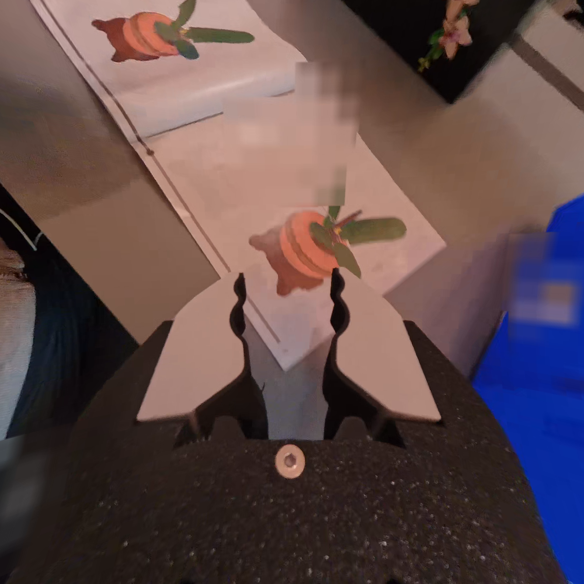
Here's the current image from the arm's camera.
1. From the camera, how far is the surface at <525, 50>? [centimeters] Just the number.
34.0
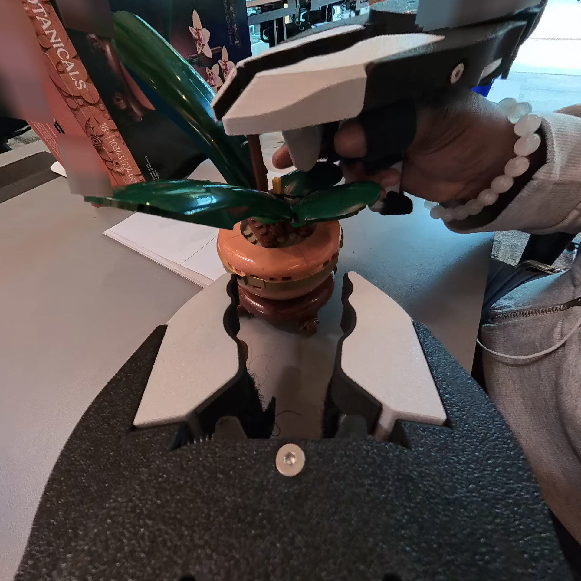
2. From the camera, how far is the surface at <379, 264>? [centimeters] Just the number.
22.6
